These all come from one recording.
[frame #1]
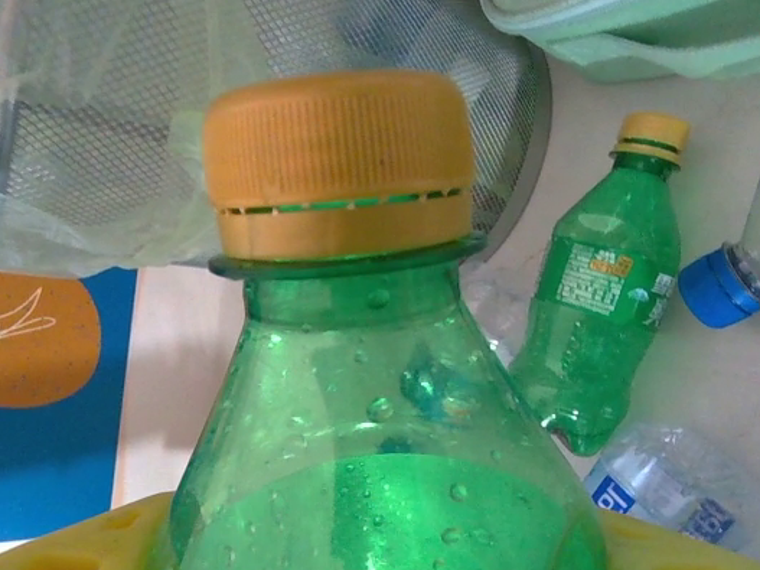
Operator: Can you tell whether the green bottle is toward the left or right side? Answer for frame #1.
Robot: right
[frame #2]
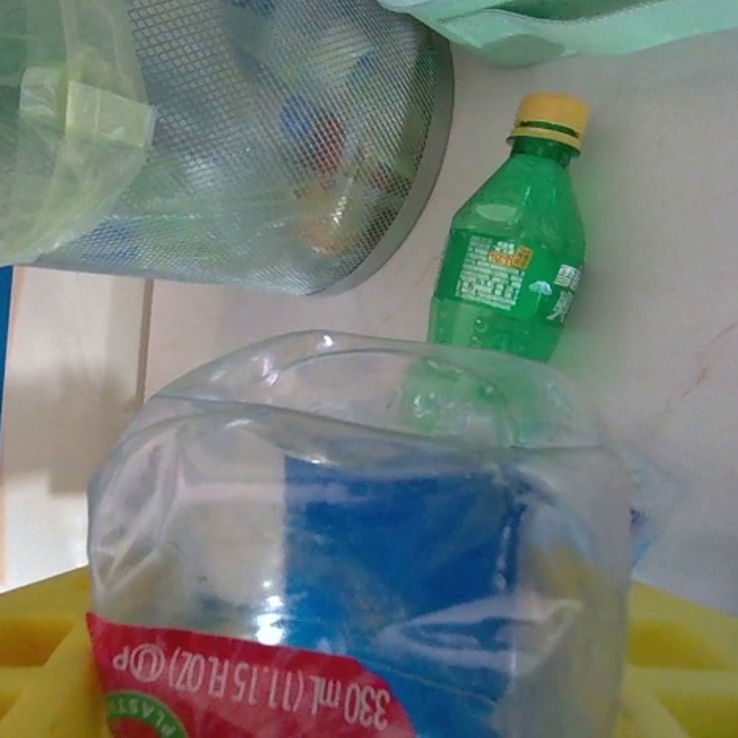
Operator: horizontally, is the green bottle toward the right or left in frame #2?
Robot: right
